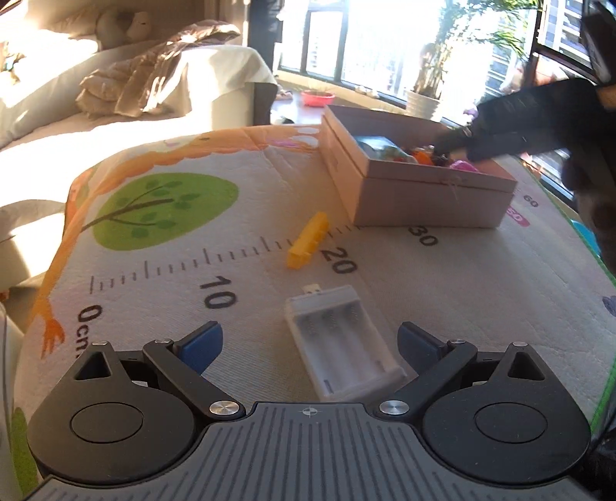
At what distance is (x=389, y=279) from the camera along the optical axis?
225 millimetres

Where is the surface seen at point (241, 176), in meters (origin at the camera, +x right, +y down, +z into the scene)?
(-0.079, -0.092, 0.324)

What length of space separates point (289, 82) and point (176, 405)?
391.3 centimetres

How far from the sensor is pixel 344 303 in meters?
0.183

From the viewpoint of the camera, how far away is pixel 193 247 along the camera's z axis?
0.227 metres

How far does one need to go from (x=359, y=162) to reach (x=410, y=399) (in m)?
0.220

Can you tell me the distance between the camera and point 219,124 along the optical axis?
33.57 inches

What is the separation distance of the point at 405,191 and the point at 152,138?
787 mm

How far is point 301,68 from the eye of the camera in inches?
125.10

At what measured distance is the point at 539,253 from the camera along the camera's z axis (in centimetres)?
27.8

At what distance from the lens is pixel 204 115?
0.792 metres

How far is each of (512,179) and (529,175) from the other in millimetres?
288

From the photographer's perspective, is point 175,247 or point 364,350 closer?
point 364,350

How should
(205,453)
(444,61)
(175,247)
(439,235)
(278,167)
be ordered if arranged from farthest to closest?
(444,61), (278,167), (439,235), (175,247), (205,453)

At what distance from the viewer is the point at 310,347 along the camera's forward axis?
162mm

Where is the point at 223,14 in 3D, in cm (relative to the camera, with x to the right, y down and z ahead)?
(-35.2, -99.9, 85.3)

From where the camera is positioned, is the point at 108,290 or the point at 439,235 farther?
the point at 439,235

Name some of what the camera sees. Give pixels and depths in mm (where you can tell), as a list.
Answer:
- soft play mat (481, 292): 221 mm
- yellow brick (308, 240): 228 mm
- green tree (166, 210): 261 mm
- clear battery case (342, 347)
- cardboard box (431, 200): 260 mm
